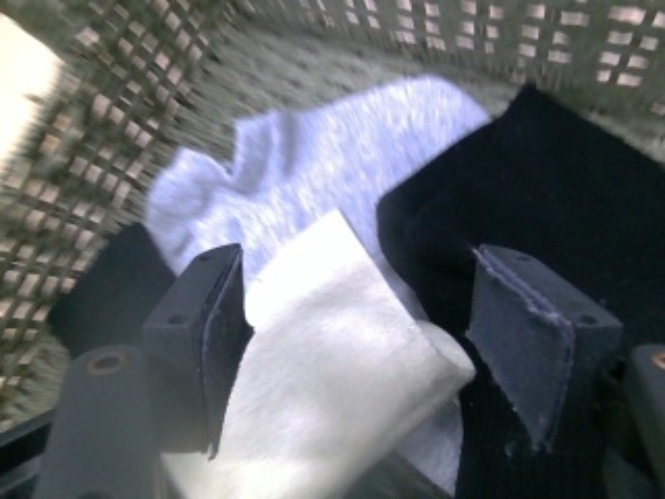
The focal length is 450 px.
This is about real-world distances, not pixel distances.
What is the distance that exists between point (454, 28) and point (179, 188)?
0.440 ft

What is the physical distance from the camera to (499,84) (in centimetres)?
19.3

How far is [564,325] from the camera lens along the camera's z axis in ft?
0.233

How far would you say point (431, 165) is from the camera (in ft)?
0.584

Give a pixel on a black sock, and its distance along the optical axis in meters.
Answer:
[597, 196], 0.160 meters

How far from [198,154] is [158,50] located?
0.057 metres

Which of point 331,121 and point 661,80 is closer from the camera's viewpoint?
point 661,80

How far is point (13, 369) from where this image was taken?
0.205m

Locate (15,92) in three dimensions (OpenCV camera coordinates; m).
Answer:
(-0.115, -0.057, 0.159)

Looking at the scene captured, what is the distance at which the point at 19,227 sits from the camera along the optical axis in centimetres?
18.0

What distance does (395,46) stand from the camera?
8.27 inches

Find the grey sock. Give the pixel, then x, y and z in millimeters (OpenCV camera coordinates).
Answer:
(337, 146), at (2, -45, 198)

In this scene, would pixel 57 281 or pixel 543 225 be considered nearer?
pixel 543 225

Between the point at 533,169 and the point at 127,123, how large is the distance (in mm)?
176

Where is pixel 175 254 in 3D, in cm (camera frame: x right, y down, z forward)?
(-7.1, 0.2, 20.3)

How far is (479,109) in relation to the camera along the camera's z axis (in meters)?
0.179

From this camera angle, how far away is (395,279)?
6.77 inches

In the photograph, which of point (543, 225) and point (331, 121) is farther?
point (331, 121)

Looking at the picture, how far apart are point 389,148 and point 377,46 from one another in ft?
0.194

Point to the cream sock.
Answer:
(337,364)
